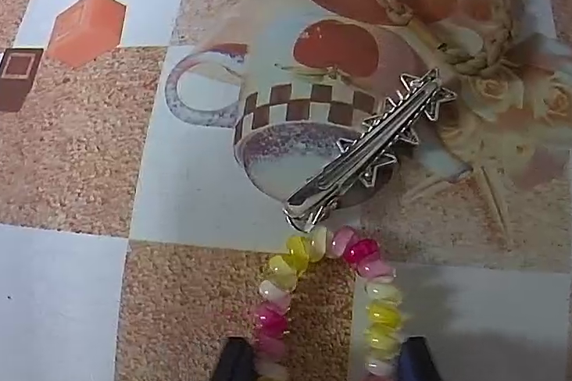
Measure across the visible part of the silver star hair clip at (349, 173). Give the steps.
Real size ≈ 6.1 cm
Edge pixels: (297, 229), (440, 77)
Apparent size = sqrt((440 - 297)^2 + (229 - 77)^2) = 209 px
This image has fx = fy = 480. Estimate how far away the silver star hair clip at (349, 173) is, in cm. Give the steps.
Distance from the camera = focal length * real size / apparent size = 480 * 6.1 / 209 = 14.0 cm
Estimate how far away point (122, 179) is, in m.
0.135
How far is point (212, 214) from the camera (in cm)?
13.4
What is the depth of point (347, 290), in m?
0.131
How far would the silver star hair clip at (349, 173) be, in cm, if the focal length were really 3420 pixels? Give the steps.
Distance from the camera = focal length * real size / apparent size = 3420 * 6.1 / 209 = 99.8 cm
